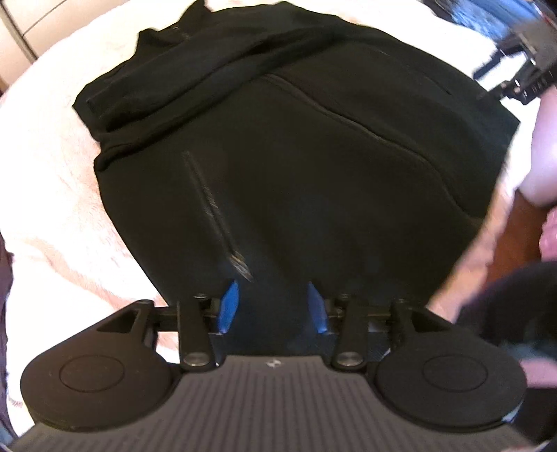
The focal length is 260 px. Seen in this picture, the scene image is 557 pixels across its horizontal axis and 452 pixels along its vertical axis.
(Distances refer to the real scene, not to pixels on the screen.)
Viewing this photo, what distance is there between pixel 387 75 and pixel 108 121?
1.275 feet

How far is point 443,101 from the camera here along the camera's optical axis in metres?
0.245

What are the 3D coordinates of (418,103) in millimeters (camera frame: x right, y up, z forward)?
(162, 151, 248)

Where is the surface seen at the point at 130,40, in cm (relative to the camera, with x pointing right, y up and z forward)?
(-36.2, 47.6, 44.2)

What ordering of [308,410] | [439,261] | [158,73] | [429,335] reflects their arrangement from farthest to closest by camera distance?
[158,73]
[439,261]
[429,335]
[308,410]

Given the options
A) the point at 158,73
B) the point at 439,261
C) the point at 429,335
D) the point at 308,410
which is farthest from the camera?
the point at 158,73

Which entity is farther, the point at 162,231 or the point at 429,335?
the point at 162,231

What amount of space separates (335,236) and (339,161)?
0.246 ft

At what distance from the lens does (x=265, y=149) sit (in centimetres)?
24.9

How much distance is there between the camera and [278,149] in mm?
247

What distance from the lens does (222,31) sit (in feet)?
1.191

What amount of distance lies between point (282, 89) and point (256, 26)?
20.5 centimetres

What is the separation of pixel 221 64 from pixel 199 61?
0.045 meters

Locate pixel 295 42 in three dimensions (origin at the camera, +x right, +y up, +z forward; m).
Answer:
(0.026, 0.284, 0.317)

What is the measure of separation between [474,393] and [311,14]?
532 mm

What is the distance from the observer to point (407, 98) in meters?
0.252

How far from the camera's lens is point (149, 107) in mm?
306

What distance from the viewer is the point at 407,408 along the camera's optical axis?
0.142ft

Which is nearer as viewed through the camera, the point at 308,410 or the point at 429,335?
the point at 308,410

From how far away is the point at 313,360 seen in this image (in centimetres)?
6.4

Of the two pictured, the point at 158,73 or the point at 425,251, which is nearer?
the point at 425,251

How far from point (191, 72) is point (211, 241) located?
27.1 centimetres

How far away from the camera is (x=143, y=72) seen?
0.331 metres
